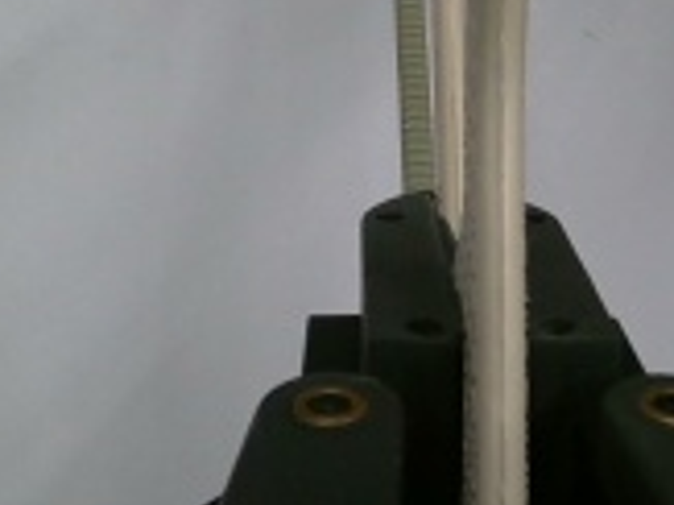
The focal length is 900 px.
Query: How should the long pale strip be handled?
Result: Grip it gently and avoid bending it.
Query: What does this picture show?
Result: A dark gripper with brass-ringed holes is at the bottom of the view, with long pale strips rising from between its jaws against a plain light grey background.
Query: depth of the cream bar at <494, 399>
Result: From where the picture was taken, the cream bar at <494, 399> is about 7.9 centimeters away.
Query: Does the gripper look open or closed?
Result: It looks nearly closed, with its jaws close together on either side of a pale strip.
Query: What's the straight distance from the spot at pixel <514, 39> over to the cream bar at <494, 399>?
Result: As the crow flies, the spot at pixel <514, 39> to the cream bar at <494, 399> is 3.2 centimeters.
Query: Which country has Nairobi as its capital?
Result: Kenya
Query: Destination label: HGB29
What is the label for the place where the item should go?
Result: The destination label is HGB29.
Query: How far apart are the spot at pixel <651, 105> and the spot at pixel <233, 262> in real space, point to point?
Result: Measured point to point, the spot at pixel <651, 105> and the spot at pixel <233, 262> are 14.6 centimeters apart.
